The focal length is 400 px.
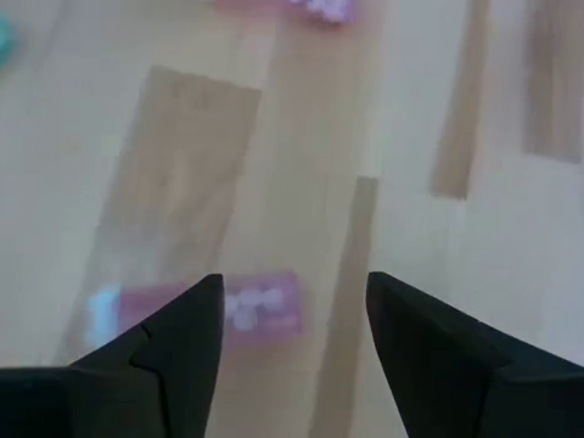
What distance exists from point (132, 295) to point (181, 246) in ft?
0.080

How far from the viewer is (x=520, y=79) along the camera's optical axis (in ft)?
0.563

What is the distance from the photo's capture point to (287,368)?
13.6 centimetres

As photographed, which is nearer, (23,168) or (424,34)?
(23,168)

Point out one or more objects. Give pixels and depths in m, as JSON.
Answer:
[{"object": "pink bottle", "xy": [271, 309], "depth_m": 0.139}]

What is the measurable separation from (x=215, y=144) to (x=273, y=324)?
0.071 m

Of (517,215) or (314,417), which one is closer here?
(314,417)

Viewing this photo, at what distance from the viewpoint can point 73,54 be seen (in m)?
0.151

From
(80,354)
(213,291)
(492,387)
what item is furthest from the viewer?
(80,354)

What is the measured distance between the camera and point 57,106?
0.146 meters

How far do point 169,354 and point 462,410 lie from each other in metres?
0.049

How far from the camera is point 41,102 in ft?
0.477

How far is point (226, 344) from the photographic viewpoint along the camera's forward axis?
5.31 inches

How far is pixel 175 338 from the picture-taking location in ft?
0.217

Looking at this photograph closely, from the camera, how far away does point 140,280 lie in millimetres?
136

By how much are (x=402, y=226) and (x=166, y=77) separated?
0.109 meters

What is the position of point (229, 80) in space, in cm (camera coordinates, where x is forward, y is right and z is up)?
(15.6, -2.5, 5.5)

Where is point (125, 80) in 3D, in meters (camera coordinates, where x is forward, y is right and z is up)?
(0.151, -0.066, 0.055)
